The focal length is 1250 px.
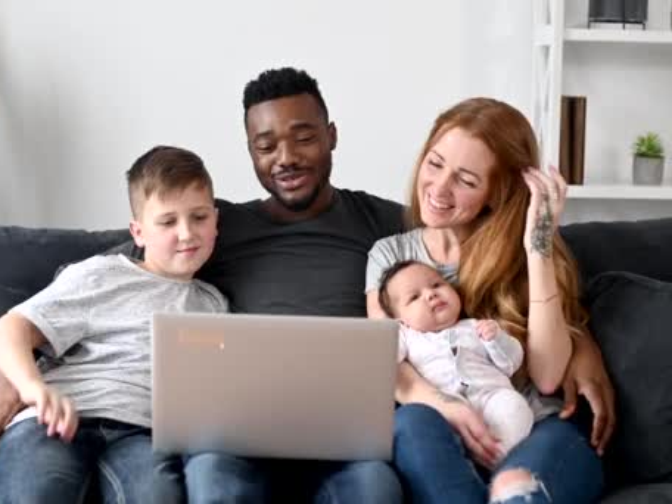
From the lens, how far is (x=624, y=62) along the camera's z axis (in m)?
3.73

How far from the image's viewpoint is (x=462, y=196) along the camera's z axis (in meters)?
2.31

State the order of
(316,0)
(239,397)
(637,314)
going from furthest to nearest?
(316,0) → (637,314) → (239,397)

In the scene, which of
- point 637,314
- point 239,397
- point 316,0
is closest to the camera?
point 239,397

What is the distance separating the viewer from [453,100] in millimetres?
3730

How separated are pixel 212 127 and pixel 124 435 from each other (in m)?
1.75

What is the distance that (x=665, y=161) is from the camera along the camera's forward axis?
3777 millimetres

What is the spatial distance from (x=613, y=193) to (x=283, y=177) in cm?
133

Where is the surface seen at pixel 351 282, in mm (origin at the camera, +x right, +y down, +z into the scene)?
(30, 59, 2438)

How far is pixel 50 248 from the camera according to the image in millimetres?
2486

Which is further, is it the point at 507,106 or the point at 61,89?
the point at 61,89

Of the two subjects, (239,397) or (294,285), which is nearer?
(239,397)

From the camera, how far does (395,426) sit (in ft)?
6.68

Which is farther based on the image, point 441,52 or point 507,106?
point 441,52

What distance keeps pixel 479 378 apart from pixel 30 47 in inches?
83.3

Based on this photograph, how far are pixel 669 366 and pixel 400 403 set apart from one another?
47 cm

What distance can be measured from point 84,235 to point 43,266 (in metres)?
0.11

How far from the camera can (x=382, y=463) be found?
76.9 inches

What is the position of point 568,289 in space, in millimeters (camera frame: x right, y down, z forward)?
(423, 69, 2296)

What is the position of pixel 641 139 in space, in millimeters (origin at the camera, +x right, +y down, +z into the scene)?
(882, -325, 3637)

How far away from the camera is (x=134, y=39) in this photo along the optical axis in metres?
3.70

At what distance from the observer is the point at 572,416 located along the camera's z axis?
7.16 ft

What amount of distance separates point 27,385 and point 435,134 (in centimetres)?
90
